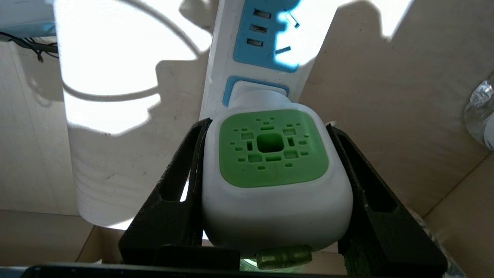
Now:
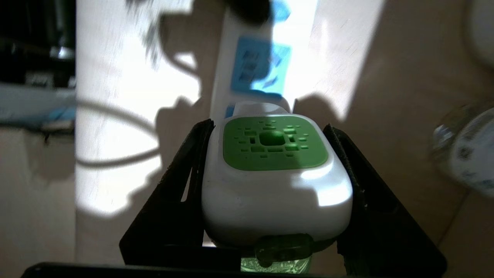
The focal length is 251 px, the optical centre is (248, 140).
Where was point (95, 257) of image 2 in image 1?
[93, 185]
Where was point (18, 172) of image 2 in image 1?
[17, 87]
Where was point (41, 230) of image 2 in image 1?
[48, 146]
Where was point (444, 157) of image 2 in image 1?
[480, 117]
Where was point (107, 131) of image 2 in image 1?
[95, 52]
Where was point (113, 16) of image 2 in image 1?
out of view
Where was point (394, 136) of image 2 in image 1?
[428, 87]
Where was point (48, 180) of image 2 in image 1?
[49, 99]
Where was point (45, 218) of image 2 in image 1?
[50, 136]
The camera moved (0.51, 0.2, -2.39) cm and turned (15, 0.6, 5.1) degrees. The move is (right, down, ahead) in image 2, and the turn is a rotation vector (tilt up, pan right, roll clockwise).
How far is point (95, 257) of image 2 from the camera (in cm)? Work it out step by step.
Match in image 1: (93, 185)
Lens distortion: small
Corrected for the turn = (93, 185) rotated by (-15, -0.6, -5.1) degrees = (82, 274)
Shift in y = 274 − 257 = 17 px
Pixels from centre = 274 − 140 = 134 px
Depth = (focal length × move down − pixels from centre × move ahead) / shift = (251 × 0.2 − 134 × (-2.39)) / 17 = (50.2 − (-320.26)) / 17 = 370.46 / 17 = 21.8 cm
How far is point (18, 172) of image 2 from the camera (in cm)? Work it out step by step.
Match in image 1: (17, 87)
Lens distortion: small
Corrected for the turn = (17, 87) rotated by (-15, -0.6, -5.1) degrees = (14, 174)
Shift in x = 14 − 18 = -4 px, too small to triangulate
Depth by eye ≈ 96.0 cm
